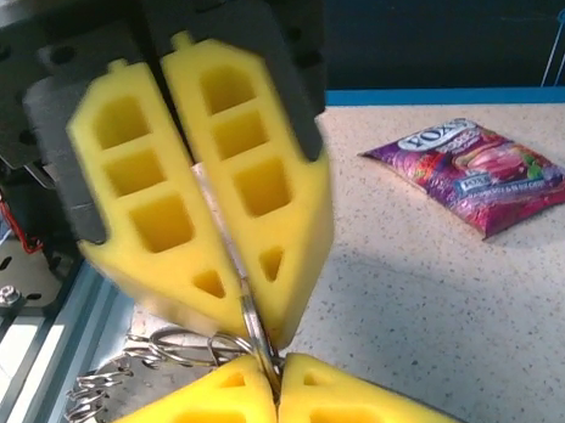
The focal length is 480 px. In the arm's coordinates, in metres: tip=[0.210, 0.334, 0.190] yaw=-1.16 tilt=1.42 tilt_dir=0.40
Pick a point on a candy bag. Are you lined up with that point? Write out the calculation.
Candy bag: at (482, 175)
Where the gripper would land if it went straight down: (279, 382)
Gap right in the image ≈ 0.185 m
Gap up in the image ≈ 0.302 m
Image right, in the arm's axes = (cos(yaw), sin(yaw)) = (cos(-1.16), sin(-1.16)) = (0.399, -0.917)
Image up, in the arm's axes = (-sin(yaw), cos(yaw)) = (0.917, 0.399)
Move = gap right * image right + gap up * image up = 0.185 * (0.399, -0.917) + 0.302 * (0.917, 0.399) = (0.351, -0.049) m
New position = tip + move = (0.210, 0.334) + (0.351, -0.049) = (0.561, 0.285) m
Length of the move = sqrt(0.351^2 + (-0.049)^2) = 0.354 m
Lined up (within 0.02 m)? 0.354 >= 0.02, so no
